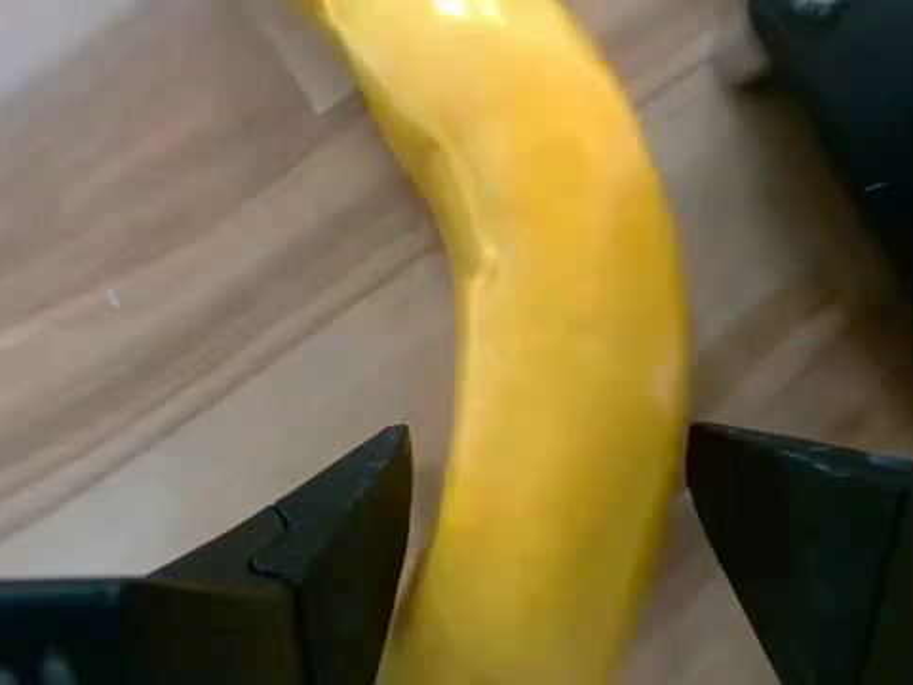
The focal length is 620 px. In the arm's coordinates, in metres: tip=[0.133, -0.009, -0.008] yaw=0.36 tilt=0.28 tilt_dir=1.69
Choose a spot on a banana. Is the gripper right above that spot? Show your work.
Banana: pixel (552, 343)
Where the gripper would land: (556, 449)
Gap right in the picture ≈ -0.003 m
Gap up in the picture ≈ 0.020 m
Picture right, in the arm's axes = (cos(yaw), sin(yaw)) = (cos(0.36), sin(0.36)) = (0.936, 0.352)
Picture up, in the arm's axes = (-sin(yaw), cos(yaw)) = (-0.352, 0.936)
Move = gap right · picture right + gap up · picture up = -0.003 · (0.936, 0.352) + 0.020 · (-0.352, 0.936) = (-0.010, 0.018) m
Goal = tip + move = (0.133, -0.009) + (-0.010, 0.018) = (0.123, 0.009) m
Length of the move = √((-0.010)² + 0.018²) = 0.021 m
Lined up (within 0.02 m)? 0.021 ≥ 0.02, so no
